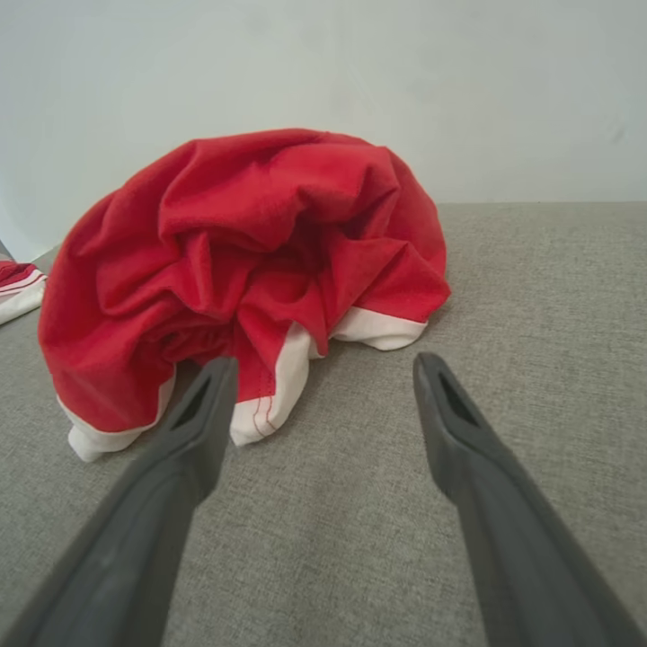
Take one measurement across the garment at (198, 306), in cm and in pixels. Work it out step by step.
Real span ≈ 17.6 cm
Endpoints: (59, 398), (409, 170)
Span in the image = sqrt((409 - 59)^2 + (398 - 170)^2) = 418 px
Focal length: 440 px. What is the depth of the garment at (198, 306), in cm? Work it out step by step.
Depth = focal length * real span / span in the image = 440 * 17.6 / 418 = 18.5 cm
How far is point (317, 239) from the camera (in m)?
0.19
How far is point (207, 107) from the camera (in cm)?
58.2
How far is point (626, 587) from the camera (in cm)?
11.7
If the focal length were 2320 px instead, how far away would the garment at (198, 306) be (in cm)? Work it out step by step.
Depth = focal length * real span / span in the image = 2320 * 17.6 / 418 = 97.7 cm
